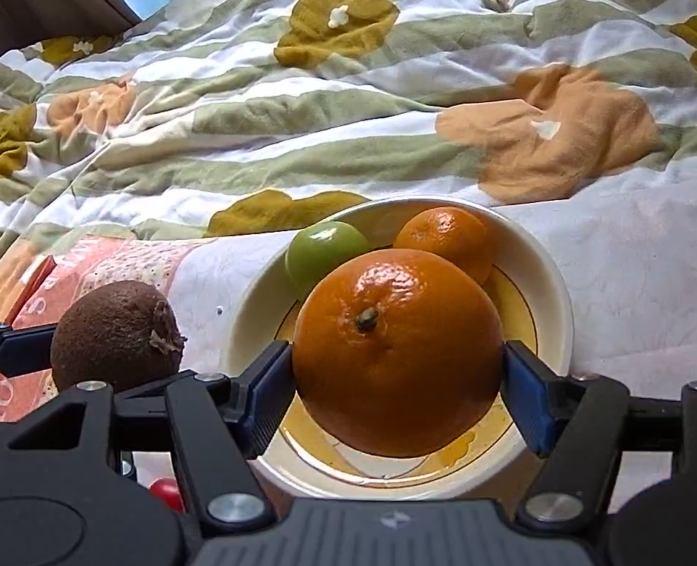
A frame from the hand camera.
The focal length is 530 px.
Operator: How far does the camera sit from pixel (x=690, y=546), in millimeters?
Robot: 45
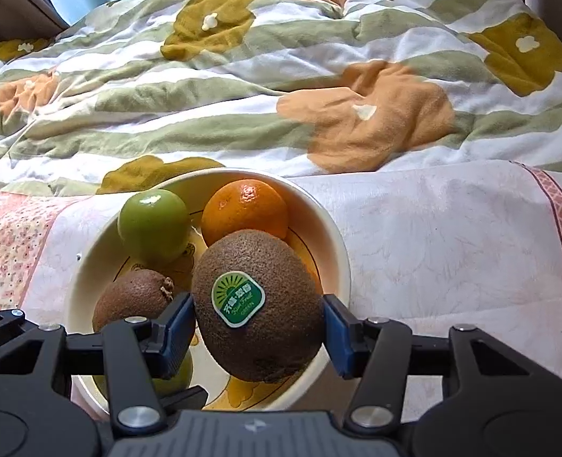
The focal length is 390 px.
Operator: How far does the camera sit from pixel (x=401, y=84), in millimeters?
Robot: 598
